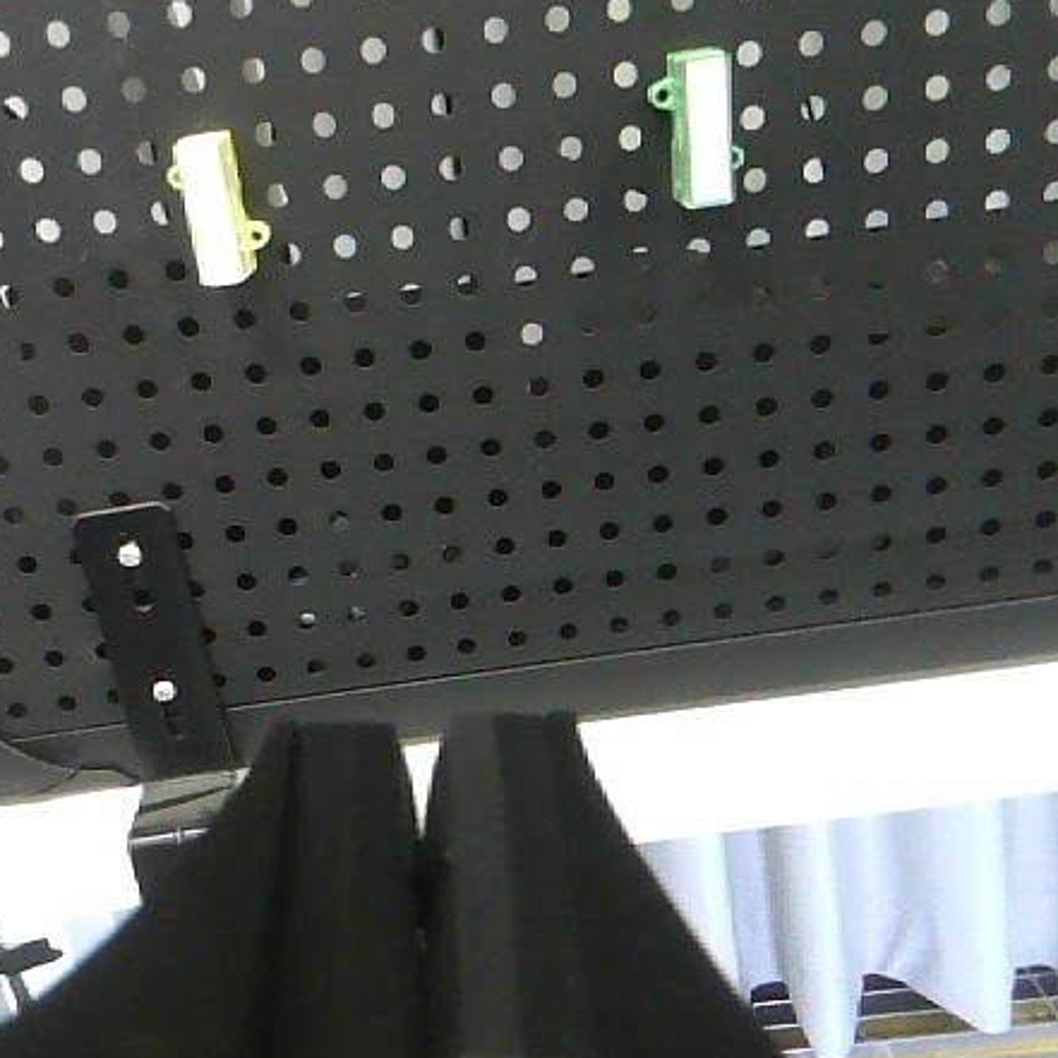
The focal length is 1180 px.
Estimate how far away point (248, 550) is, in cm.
35.8
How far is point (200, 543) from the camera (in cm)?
35.8
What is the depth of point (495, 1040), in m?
0.07
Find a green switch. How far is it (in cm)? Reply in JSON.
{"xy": [704, 121], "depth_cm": 29.9}
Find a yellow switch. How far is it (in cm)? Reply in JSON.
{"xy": [219, 207], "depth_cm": 30.9}
